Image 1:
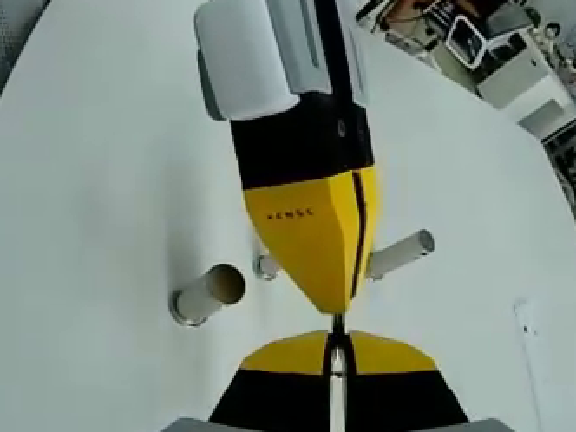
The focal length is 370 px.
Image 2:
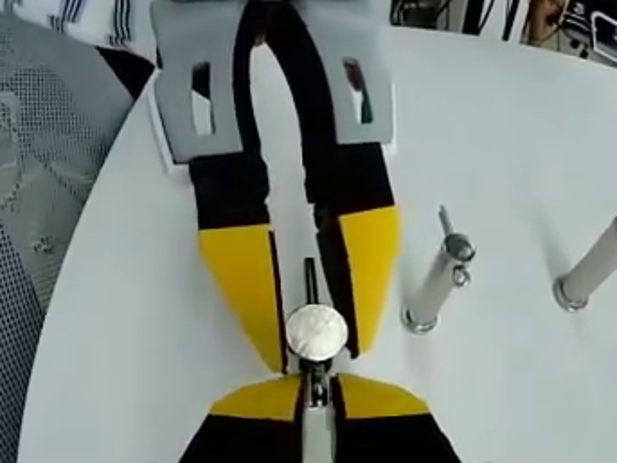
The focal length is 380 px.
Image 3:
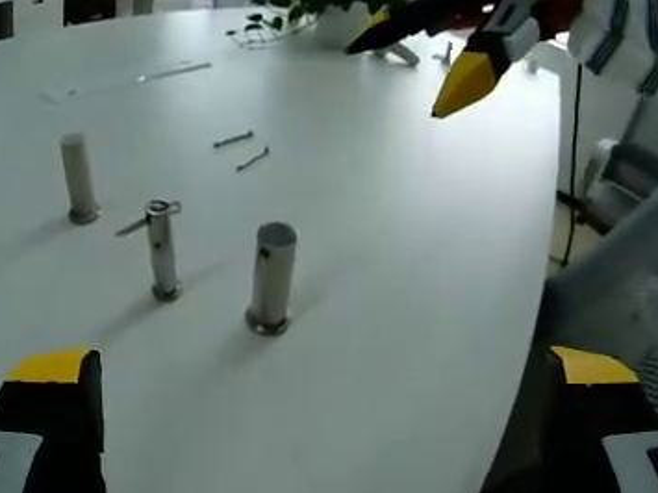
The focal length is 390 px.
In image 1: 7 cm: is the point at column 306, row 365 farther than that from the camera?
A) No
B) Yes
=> B) Yes
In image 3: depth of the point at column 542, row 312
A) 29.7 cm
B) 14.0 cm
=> A) 29.7 cm
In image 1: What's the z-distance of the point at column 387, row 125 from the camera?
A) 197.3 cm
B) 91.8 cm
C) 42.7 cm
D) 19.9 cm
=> C) 42.7 cm
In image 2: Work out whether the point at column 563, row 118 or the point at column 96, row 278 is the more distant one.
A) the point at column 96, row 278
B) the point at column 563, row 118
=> B) the point at column 563, row 118
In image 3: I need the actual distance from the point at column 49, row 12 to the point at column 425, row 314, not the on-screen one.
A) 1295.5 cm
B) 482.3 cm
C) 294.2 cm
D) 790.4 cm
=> C) 294.2 cm
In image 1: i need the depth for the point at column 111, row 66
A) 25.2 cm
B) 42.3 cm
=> A) 25.2 cm
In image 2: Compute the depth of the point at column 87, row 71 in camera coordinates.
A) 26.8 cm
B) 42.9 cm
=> A) 26.8 cm
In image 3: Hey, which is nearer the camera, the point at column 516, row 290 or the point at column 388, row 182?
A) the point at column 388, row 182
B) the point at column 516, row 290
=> B) the point at column 516, row 290
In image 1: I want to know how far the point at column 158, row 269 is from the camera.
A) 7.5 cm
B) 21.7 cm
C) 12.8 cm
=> B) 21.7 cm
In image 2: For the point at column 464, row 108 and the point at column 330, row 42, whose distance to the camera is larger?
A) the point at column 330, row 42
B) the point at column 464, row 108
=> B) the point at column 464, row 108
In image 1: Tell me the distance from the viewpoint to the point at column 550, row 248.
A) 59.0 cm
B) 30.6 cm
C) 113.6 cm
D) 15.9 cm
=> A) 59.0 cm
